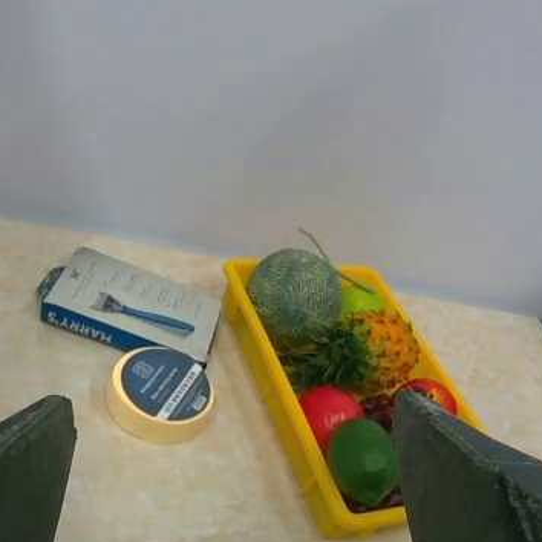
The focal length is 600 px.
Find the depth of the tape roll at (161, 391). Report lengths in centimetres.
60.9 centimetres.
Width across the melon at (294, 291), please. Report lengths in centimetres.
10.4 centimetres.
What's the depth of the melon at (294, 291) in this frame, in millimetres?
695 millimetres.
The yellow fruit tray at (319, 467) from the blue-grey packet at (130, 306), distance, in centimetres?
27.8 centimetres.
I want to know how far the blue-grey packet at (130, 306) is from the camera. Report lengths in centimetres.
68.7 centimetres.
